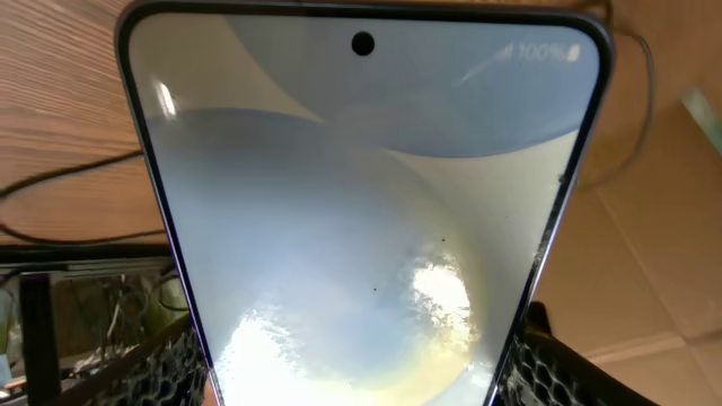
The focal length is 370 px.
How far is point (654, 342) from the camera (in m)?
0.741
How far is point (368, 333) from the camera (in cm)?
8.3
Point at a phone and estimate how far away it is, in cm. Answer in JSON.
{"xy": [364, 130], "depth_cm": 6.2}
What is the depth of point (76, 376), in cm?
117.6
